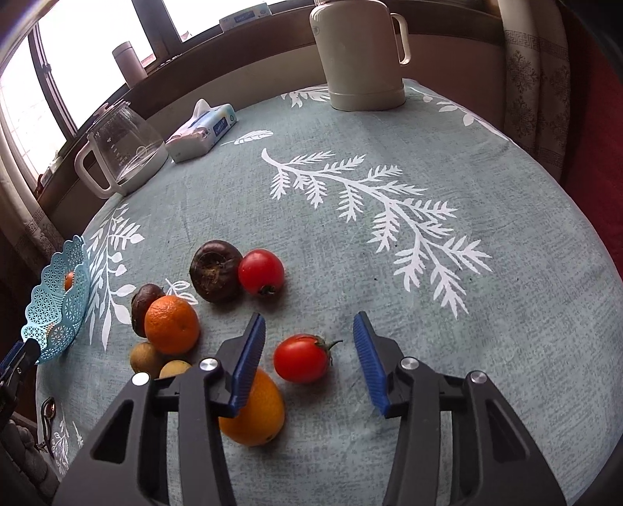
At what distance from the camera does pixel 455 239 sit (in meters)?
0.139

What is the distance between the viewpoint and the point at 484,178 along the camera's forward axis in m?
0.162

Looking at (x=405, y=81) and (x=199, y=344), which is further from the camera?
(x=405, y=81)

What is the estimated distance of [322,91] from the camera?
39.1 centimetres

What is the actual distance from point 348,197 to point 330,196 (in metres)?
0.015

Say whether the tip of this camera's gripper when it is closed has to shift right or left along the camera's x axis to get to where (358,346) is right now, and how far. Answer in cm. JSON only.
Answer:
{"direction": "right", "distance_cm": 2.3}

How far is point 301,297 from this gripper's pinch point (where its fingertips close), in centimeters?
2.2

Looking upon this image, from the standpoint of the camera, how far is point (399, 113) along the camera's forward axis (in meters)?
0.265

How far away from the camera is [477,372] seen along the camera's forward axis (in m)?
0.063

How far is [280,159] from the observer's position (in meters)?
0.253

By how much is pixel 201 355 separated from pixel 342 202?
15.4 cm

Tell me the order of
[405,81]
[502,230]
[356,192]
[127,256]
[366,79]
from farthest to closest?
[405,81] > [366,79] > [127,256] > [356,192] > [502,230]

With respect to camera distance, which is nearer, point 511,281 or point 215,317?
point 511,281

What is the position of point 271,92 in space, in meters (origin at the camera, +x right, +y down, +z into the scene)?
(-0.096, -0.417, 0.498)

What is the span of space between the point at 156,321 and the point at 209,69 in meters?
0.616

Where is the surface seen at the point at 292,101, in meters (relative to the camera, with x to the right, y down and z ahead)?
(-0.032, -0.303, 0.395)

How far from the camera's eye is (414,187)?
17.6 cm

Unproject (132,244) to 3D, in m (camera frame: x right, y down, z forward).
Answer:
(-0.233, -0.017, 0.253)

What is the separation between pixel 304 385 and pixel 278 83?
630mm

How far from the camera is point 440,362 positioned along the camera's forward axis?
100mm

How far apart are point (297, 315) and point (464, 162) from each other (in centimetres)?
20.2

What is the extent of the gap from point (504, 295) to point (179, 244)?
274 mm

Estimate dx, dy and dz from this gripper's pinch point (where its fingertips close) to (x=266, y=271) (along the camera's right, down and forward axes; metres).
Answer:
(-0.026, -0.028, 0.012)

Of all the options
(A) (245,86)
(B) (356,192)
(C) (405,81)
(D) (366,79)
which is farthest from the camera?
(A) (245,86)

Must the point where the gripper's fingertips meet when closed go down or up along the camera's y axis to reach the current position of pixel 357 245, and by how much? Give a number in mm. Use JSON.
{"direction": "up", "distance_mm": 44}

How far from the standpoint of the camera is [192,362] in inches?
5.35

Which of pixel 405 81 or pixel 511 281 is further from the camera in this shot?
pixel 405 81
